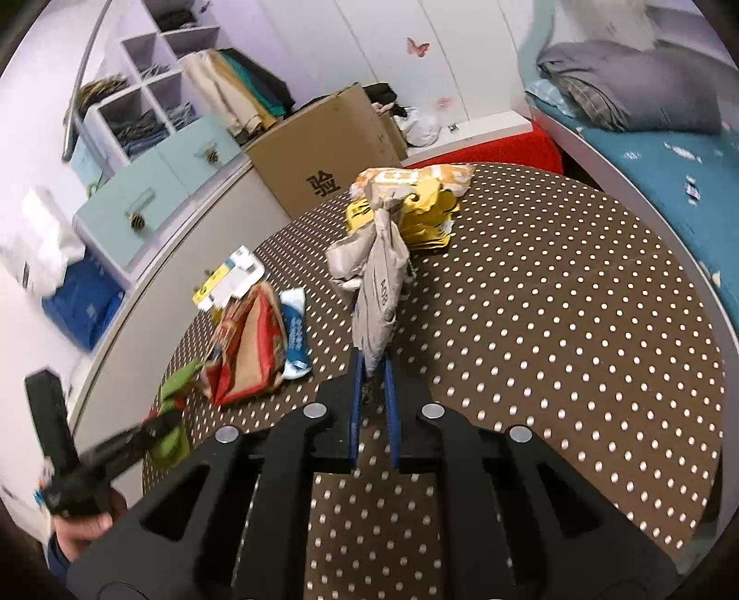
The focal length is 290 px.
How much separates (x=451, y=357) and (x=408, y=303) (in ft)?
0.188

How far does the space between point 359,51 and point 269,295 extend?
1527 mm

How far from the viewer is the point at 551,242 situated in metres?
0.180

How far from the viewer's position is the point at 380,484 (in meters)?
0.124

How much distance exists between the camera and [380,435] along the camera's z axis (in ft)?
0.480

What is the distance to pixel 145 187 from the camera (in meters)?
0.645

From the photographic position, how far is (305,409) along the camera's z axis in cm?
7.8

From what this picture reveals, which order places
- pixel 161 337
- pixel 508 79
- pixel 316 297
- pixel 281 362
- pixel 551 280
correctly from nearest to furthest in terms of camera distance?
pixel 551 280 → pixel 281 362 → pixel 316 297 → pixel 161 337 → pixel 508 79

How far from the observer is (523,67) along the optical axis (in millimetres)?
1008

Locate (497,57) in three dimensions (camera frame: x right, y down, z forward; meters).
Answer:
(0.662, -1.194, 1.023)

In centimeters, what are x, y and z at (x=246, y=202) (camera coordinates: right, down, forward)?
(-45.7, -29.7, 94.2)

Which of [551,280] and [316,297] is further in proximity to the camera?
[316,297]

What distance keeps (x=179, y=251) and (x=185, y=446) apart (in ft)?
2.167

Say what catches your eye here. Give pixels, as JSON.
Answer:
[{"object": "crumpled newspaper", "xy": [381, 286]}]

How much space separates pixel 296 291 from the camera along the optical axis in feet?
0.888

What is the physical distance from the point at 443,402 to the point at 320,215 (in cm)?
31.7

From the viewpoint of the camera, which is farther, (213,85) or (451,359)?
(213,85)

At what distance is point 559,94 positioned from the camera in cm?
88.5
